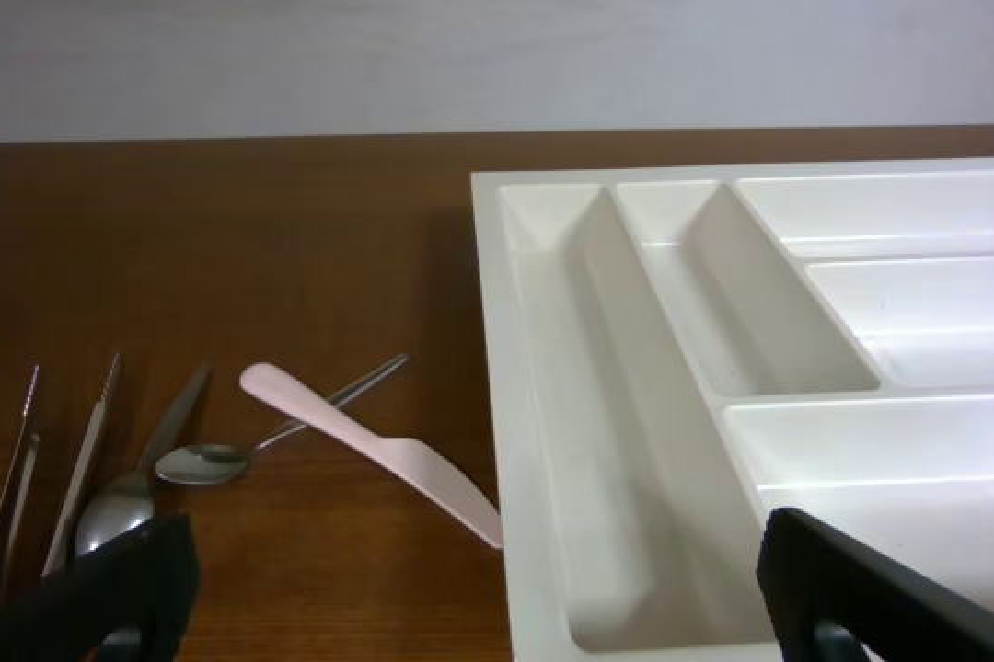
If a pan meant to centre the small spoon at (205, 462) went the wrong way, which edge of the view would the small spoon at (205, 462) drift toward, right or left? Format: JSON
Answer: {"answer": "left"}
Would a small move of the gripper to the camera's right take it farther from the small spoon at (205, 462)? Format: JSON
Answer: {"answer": "yes"}
